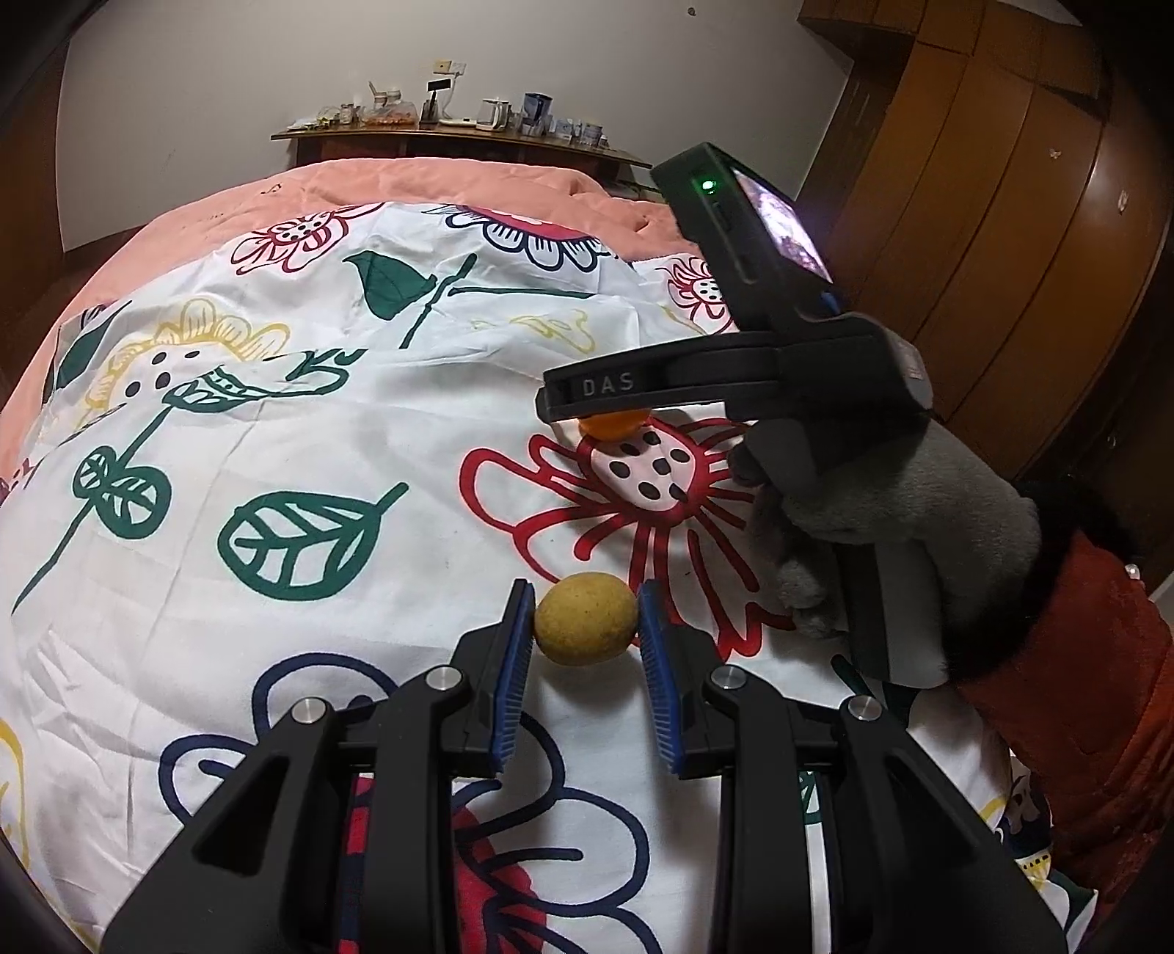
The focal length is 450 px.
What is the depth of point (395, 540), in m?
0.14
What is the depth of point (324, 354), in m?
0.21
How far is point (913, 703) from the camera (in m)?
0.14
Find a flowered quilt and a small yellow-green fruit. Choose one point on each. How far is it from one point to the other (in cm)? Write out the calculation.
Flowered quilt: pixel (291, 468), depth: about 14.2 cm
Small yellow-green fruit: pixel (585, 621), depth: about 11.3 cm
Offset in the image plane: about 11.6 cm
Depth offset = 14.2 - 11.3 = 2.9 cm
Total distance = sqrt(offset in the image plane^2 + depth offset^2) = sqrt(11.6^2 + 2.9^2) = 12.0 cm
